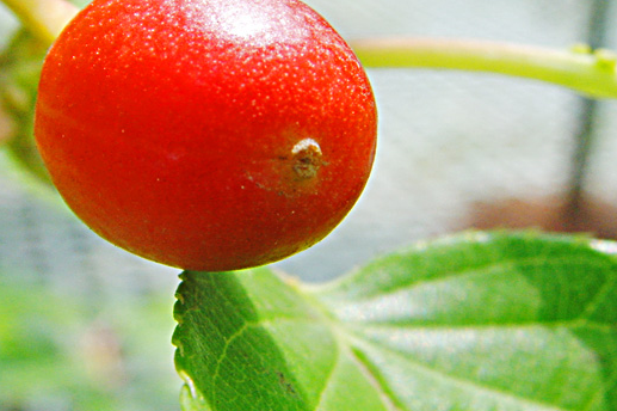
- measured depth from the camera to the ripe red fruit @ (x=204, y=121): 0.050 m.
